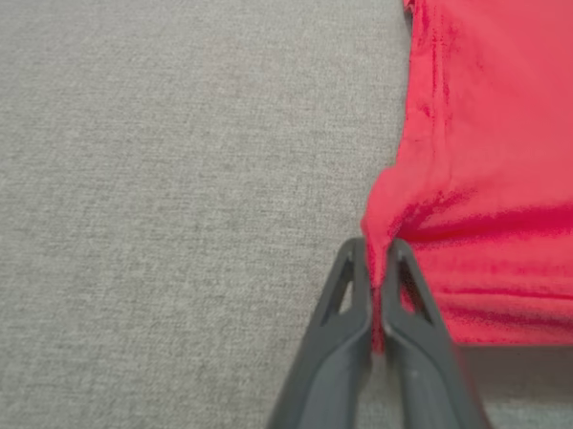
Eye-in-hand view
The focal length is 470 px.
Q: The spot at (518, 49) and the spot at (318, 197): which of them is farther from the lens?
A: spot at (518, 49)
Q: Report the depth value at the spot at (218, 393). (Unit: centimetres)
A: 13.5
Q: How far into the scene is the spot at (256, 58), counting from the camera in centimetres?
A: 24.6
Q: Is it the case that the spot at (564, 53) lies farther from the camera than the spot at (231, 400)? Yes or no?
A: Yes
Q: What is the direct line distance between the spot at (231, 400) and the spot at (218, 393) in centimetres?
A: 0.4
